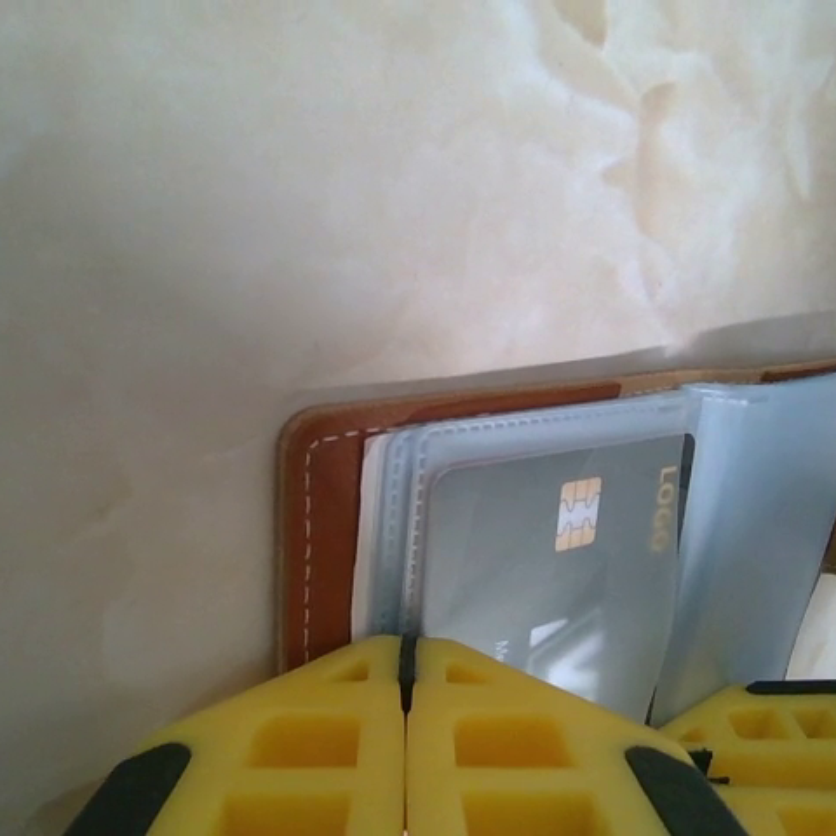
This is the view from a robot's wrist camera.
To line the gripper up with the grey card in its own frame, it must move 0.9 cm up.
Lining up the fingers on the brown cover seen at column 321, row 443 means moving them 1.0 cm left and 3.5 cm up.
The off-center distance of the grey card from the gripper centerline is 2.2 cm right.
Only counting the approach direction, the grey card is forward of the fingertip plane by 1.6 cm.
